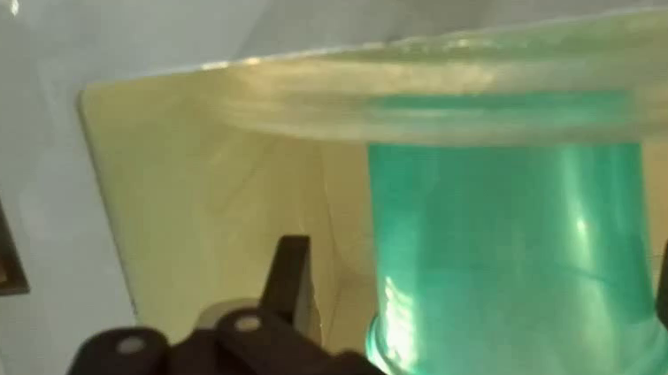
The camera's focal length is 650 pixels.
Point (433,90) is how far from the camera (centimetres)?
around 12.8 centimetres
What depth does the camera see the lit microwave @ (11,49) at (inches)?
around 5.2 inches
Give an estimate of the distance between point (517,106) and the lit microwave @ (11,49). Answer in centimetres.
around 10.1 centimetres
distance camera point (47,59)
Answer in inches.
around 5.2 inches
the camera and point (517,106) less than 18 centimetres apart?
yes
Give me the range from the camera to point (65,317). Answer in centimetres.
around 15.6 centimetres
